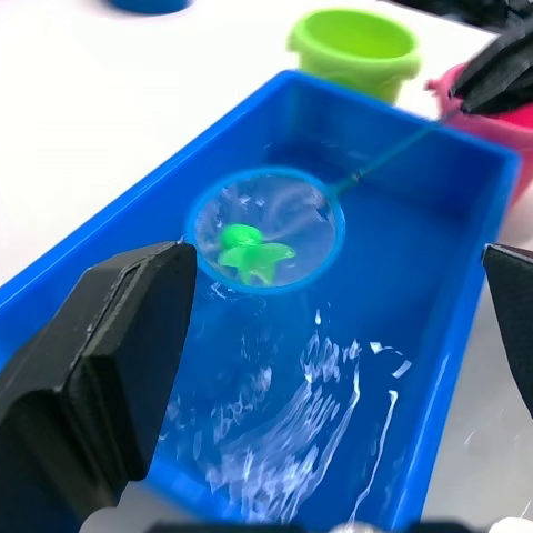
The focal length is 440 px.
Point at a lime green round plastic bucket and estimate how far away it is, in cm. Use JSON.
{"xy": [373, 44], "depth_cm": 40.9}
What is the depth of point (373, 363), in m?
0.244
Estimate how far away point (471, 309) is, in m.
0.212
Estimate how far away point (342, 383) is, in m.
0.235
